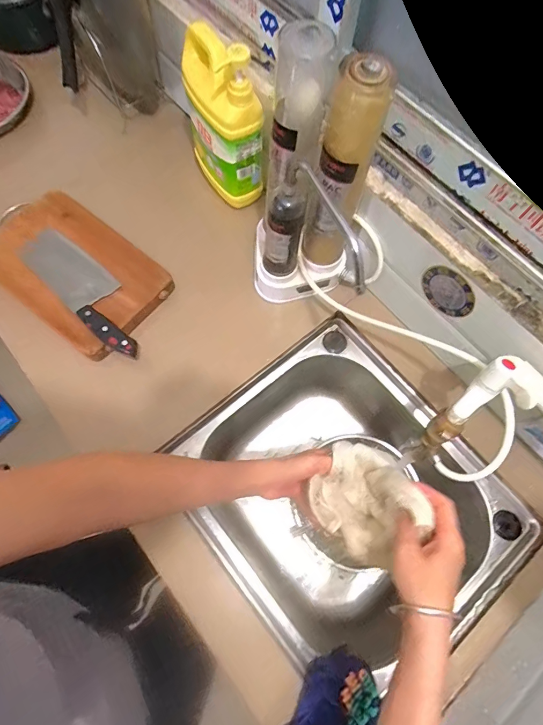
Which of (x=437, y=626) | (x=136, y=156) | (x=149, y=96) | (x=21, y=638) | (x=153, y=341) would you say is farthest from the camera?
(x=136, y=156)

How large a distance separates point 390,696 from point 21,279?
0.683 metres

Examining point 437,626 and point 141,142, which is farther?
point 141,142

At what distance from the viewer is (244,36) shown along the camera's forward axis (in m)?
0.525

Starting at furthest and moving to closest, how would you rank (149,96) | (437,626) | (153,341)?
(149,96), (153,341), (437,626)

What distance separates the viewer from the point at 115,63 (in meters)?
0.650

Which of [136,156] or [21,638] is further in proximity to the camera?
[136,156]

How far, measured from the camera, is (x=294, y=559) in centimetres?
70.7

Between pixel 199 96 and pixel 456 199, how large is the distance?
374 mm

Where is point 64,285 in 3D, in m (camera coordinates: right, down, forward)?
(-0.321, -0.119, 0.593)

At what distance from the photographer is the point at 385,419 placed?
2.435 ft

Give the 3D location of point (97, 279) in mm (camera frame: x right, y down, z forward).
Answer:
(-270, -129, 594)

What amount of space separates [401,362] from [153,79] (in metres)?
0.680

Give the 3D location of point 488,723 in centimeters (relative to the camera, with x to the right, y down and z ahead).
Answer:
(22.9, 38.1, 40.4)

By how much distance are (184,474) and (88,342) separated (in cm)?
27.4

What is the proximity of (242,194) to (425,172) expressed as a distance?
0.962 ft

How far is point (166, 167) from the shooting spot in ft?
2.884

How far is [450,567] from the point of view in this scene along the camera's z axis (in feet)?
1.201

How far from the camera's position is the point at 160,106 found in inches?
30.01

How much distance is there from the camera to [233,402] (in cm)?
58.6

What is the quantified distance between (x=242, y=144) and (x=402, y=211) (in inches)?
9.77

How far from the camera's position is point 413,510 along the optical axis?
411 mm

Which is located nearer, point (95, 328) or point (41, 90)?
point (95, 328)
